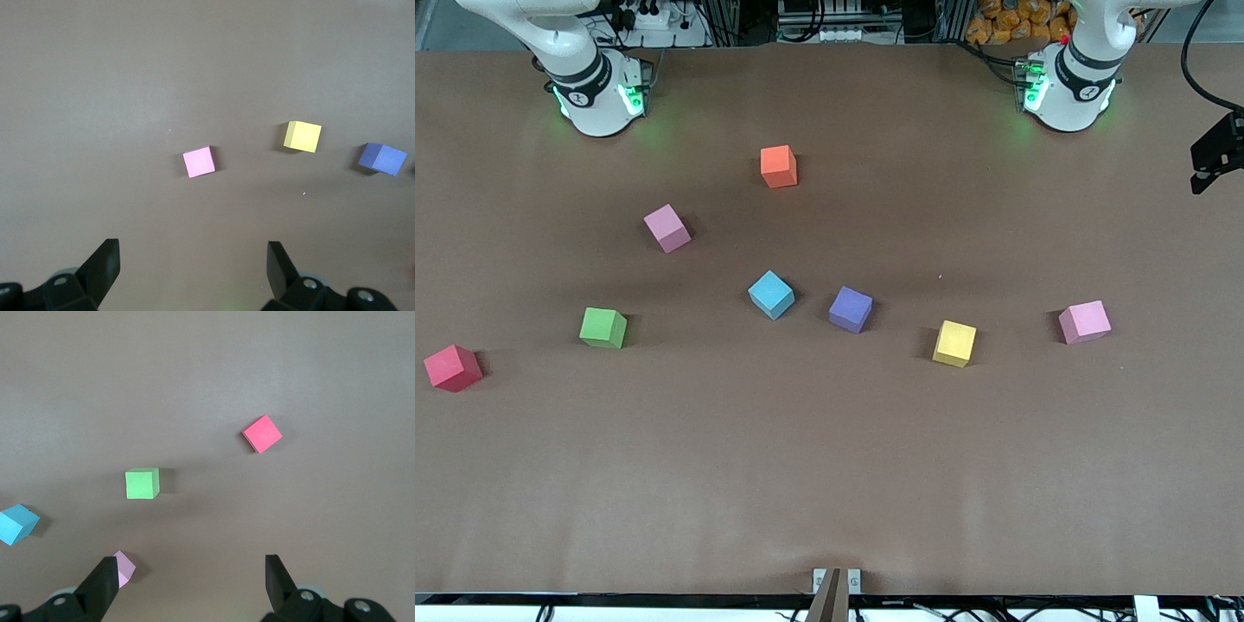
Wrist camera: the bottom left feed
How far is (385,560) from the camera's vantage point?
62.1 centimetres

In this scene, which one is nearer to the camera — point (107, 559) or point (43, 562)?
point (107, 559)

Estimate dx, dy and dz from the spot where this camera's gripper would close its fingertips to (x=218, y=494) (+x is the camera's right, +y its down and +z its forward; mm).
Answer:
(33, 4, 443)

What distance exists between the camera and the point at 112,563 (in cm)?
15.3

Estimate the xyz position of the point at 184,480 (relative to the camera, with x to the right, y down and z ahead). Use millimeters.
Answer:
(-59, 31, 605)

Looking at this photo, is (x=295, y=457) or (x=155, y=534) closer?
(x=295, y=457)

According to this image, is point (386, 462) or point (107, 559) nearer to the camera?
point (107, 559)

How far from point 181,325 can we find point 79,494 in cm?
46.4

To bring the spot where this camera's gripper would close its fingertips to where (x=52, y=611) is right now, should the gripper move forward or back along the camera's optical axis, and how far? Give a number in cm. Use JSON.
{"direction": "back", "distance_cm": 6.7}

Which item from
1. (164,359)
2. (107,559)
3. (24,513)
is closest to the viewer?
(107,559)

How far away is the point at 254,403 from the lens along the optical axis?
57.2 cm

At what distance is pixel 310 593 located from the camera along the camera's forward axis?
0.342 feet

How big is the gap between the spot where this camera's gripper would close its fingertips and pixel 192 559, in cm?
50.2

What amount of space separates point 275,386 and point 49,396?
0.525 m

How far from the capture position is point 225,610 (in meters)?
0.654

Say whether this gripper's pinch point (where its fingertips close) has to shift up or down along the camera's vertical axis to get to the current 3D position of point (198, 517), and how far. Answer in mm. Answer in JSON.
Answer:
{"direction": "down", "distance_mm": 63}

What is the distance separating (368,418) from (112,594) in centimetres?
62.7

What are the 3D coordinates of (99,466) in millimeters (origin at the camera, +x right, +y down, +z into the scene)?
(-265, -2, 605)

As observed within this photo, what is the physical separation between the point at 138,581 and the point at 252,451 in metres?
0.442

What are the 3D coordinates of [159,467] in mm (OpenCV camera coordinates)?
(-119, 1, 602)

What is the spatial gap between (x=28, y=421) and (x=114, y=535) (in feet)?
1.133

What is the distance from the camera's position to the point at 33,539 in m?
0.638

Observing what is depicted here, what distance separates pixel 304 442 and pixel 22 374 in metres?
0.675

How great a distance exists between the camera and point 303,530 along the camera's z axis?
2.016ft

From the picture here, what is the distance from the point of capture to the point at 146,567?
0.641m

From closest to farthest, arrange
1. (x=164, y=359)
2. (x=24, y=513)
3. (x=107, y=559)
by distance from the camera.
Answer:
(x=107, y=559)
(x=164, y=359)
(x=24, y=513)

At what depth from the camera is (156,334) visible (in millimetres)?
555
